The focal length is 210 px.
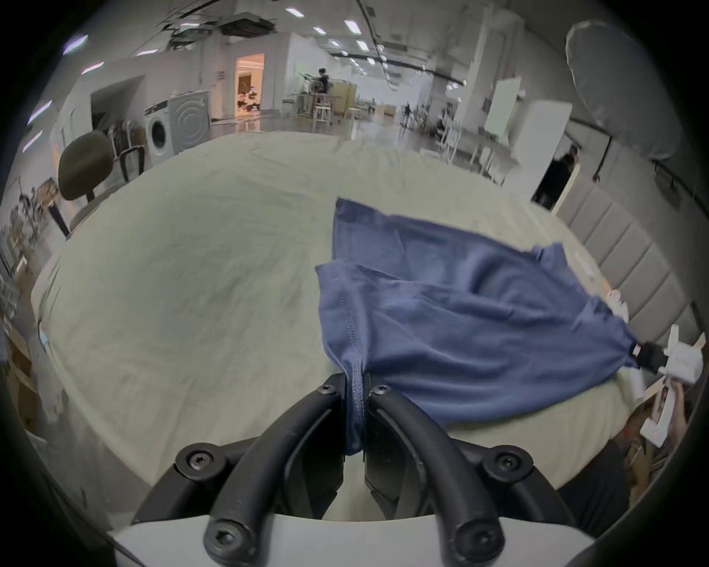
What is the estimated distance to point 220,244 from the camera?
0.25 metres

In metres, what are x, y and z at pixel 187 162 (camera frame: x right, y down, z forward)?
(-0.558, -0.404, 0.472)

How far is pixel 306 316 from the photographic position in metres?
0.20

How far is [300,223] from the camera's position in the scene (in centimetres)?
30.0

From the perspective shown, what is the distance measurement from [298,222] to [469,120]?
615.5cm

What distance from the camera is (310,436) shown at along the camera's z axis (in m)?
0.06

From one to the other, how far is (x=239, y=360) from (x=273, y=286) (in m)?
0.09

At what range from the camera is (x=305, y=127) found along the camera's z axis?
11.775ft

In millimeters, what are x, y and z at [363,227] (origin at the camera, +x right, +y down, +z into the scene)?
(13, -85, 305)

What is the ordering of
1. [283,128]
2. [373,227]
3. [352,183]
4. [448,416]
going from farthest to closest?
[283,128]
[352,183]
[373,227]
[448,416]

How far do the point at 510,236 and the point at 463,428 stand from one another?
0.48m

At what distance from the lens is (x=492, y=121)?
263.8 centimetres

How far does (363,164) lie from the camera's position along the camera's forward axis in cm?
54.0

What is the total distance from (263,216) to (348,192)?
0.18 metres

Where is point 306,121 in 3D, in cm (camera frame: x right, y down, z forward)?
(-118.3, -396.7, 404.0)

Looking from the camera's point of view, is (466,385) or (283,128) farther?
(283,128)

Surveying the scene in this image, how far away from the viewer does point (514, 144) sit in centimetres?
229.5

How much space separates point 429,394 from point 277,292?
0.18 meters

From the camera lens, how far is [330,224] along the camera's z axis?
12.11 inches

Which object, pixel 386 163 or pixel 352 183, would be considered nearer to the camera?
pixel 352 183

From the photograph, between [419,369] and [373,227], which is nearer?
[419,369]

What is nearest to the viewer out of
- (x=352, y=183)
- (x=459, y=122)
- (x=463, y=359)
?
(x=463, y=359)

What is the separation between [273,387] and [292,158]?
0.57 m
